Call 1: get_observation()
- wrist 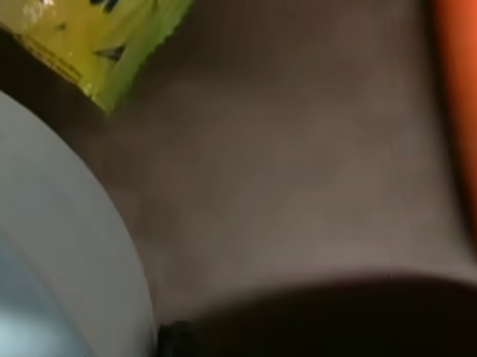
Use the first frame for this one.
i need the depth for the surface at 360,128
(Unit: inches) around 6.6 inches
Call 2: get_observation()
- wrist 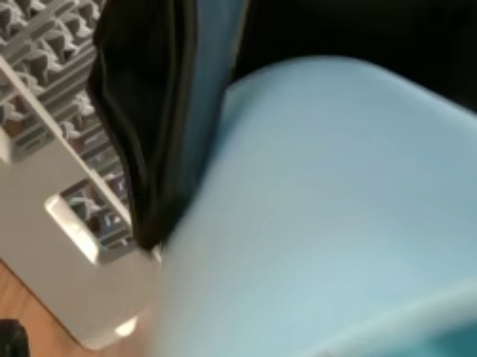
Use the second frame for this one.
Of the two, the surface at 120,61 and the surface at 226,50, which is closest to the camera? the surface at 226,50
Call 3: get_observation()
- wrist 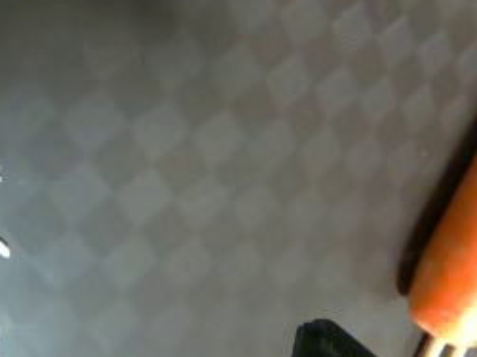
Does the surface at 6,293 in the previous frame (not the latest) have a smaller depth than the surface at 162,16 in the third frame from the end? no
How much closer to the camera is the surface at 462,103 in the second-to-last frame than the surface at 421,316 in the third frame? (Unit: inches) 2.1 inches
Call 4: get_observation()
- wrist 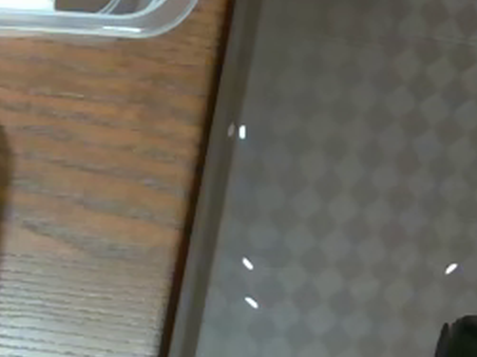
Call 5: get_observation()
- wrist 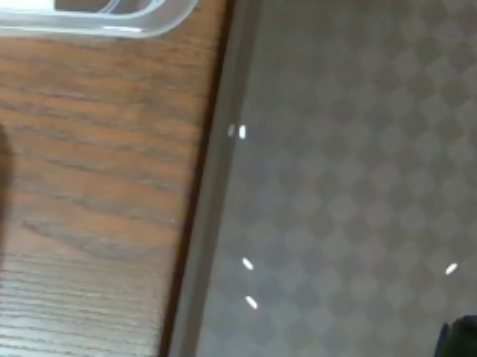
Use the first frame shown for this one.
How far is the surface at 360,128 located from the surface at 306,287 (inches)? around 1.8 inches
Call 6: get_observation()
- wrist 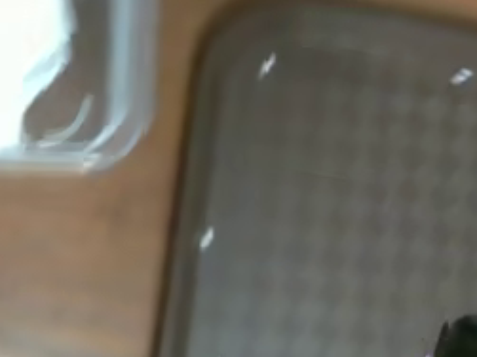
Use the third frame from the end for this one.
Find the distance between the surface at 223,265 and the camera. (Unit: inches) around 11.3 inches
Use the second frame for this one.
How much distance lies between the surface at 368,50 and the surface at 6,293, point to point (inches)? around 13.6 inches
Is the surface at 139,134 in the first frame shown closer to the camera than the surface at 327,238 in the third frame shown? yes
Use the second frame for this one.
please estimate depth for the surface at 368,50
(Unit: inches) around 6.3 inches
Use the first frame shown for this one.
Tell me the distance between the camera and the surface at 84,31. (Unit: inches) around 5.9 inches
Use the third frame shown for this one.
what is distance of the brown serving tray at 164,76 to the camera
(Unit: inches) around 5.8 inches
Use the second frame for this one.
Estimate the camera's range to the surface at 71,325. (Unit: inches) around 18.0 inches
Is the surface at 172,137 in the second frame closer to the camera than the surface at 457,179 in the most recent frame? yes
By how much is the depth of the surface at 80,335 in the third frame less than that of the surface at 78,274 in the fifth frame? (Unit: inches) 4.6 inches
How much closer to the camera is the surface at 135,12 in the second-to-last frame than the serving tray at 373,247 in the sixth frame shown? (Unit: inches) 1.8 inches
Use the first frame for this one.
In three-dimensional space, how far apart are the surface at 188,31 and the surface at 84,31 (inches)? around 1.1 inches
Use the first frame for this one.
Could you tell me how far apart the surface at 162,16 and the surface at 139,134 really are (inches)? around 1.3 inches
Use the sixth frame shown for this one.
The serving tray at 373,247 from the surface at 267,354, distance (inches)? around 2.8 inches
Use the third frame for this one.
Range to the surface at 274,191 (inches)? around 7.0 inches
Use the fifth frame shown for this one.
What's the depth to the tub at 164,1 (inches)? around 10.6 inches
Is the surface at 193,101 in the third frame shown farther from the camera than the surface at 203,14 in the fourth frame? no
